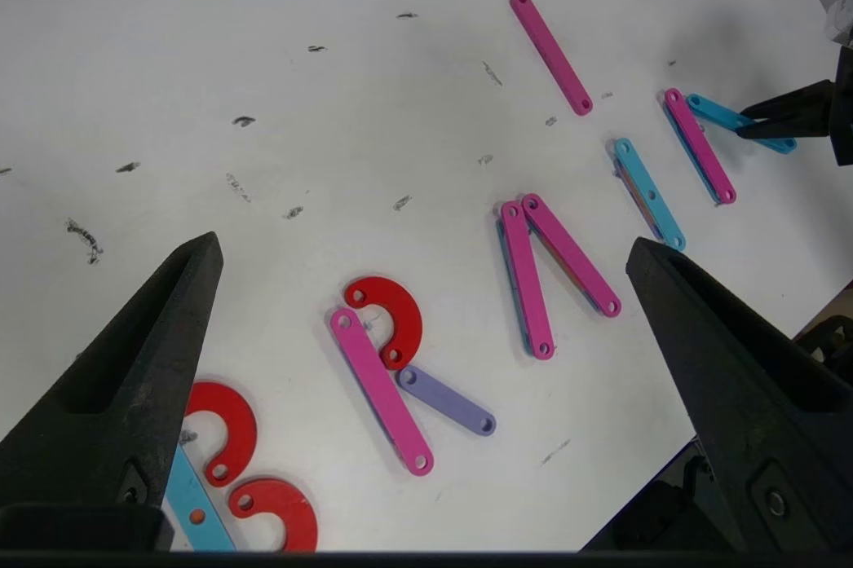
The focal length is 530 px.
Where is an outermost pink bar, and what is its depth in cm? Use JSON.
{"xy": [699, 147], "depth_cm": 52.2}
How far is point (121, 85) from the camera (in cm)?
36.1
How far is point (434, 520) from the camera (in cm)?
37.7
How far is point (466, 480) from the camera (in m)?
0.39
